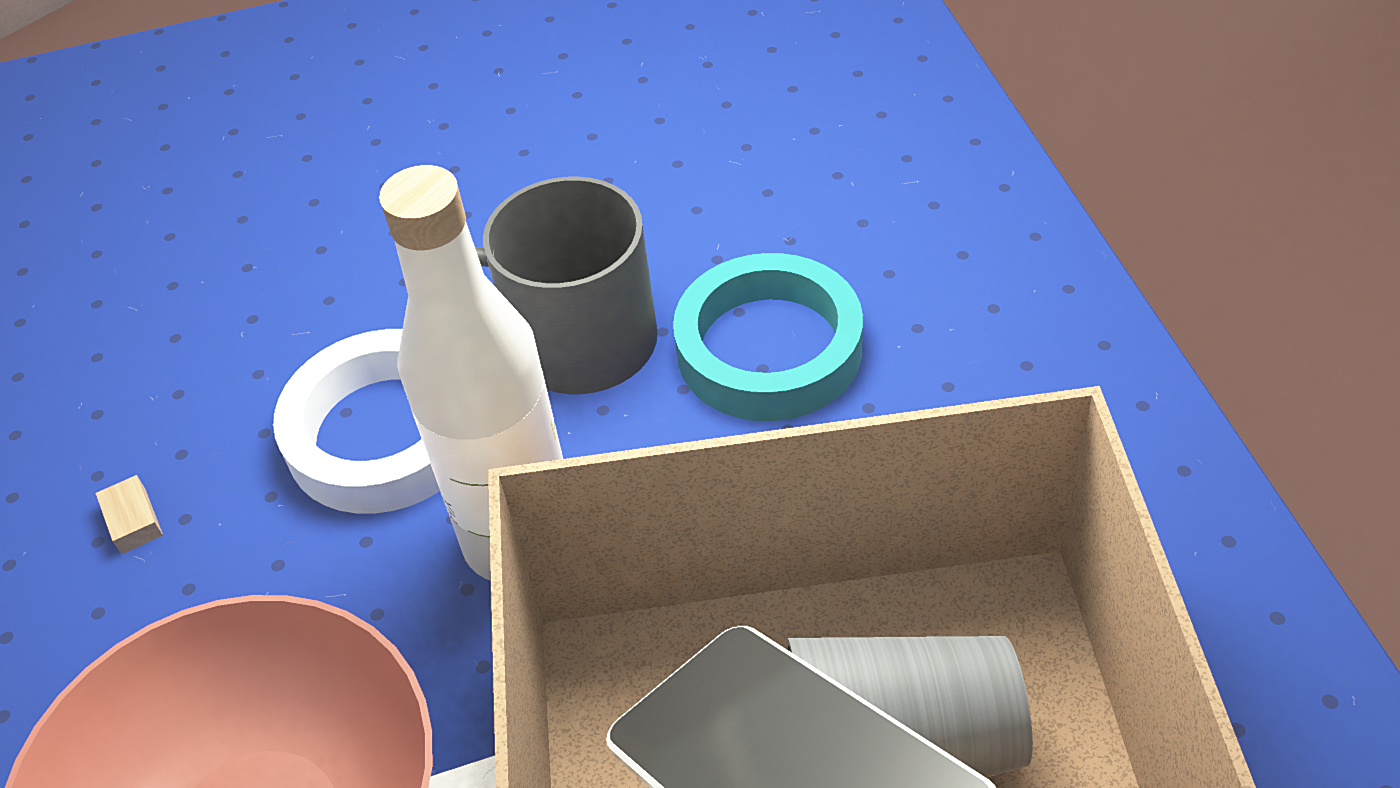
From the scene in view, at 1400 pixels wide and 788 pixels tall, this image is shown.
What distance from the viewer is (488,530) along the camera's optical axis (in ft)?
2.227

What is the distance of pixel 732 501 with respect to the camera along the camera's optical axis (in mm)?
638

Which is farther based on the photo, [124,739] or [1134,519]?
[124,739]

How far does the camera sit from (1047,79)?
238.5 cm

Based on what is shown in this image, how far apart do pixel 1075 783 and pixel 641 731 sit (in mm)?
194

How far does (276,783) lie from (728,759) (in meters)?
0.229

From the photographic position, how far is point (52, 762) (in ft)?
2.044

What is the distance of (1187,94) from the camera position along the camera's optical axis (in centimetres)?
233.4

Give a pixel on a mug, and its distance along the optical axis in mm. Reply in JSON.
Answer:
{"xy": [570, 246], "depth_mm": 816}

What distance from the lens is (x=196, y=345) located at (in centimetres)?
83.6

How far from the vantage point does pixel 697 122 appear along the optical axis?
931mm

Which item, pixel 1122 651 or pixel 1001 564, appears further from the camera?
pixel 1001 564

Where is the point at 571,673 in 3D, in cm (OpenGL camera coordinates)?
(-6.0, -13.0, -67.6)

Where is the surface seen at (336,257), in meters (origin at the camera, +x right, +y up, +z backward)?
(-0.219, 0.082, -0.875)

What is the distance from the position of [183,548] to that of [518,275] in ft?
0.747

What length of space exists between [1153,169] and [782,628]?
5.704 feet

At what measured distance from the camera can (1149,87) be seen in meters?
2.352

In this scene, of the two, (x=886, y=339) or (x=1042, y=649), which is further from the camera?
(x=886, y=339)
